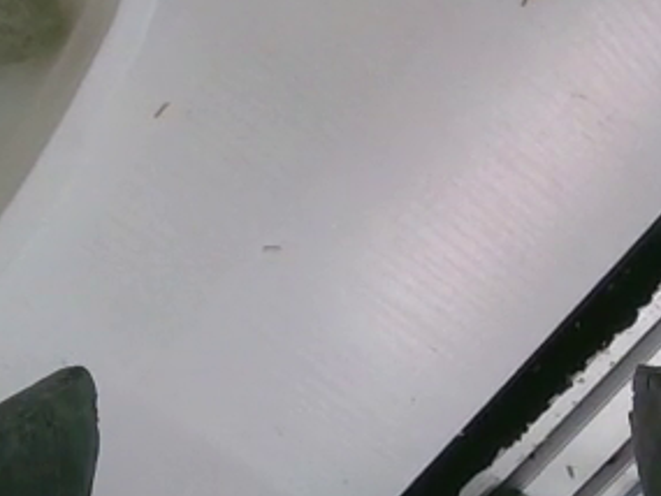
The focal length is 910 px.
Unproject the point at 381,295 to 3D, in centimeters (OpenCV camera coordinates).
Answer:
(1.9, 1.8, 33.3)

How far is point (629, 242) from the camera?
0.337 m

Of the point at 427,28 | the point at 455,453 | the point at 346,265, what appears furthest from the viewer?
the point at 455,453

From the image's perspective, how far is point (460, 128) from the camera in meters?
0.317

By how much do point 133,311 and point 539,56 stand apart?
16.8cm

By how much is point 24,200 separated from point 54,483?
0.376 ft

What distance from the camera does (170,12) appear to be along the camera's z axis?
294mm

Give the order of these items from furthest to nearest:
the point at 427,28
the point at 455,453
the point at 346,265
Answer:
the point at 455,453 → the point at 346,265 → the point at 427,28

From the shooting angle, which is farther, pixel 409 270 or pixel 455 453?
pixel 455 453

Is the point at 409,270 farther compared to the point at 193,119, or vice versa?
the point at 409,270

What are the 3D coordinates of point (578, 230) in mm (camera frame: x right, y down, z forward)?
(93, -6, 333)

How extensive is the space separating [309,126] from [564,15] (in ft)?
0.313

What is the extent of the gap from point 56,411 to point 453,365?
0.232 m

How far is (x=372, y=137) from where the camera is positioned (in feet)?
1.031

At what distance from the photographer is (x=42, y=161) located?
22.6 cm

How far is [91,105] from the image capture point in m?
0.224

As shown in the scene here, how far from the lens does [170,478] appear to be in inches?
13.70

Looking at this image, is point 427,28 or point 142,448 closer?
point 427,28

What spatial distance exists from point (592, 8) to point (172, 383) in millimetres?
201

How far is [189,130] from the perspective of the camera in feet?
1.006

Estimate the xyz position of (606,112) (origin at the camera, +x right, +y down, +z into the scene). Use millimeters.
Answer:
(99, -48, 320)

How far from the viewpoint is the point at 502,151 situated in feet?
1.052

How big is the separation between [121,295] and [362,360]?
0.300ft
